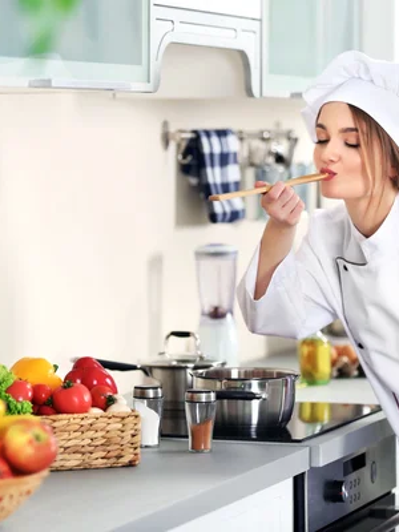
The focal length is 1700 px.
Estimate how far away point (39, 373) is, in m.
3.10
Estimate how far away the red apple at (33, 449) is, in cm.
243.0
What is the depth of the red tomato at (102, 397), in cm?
305.4
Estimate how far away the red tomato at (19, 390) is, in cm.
293.8
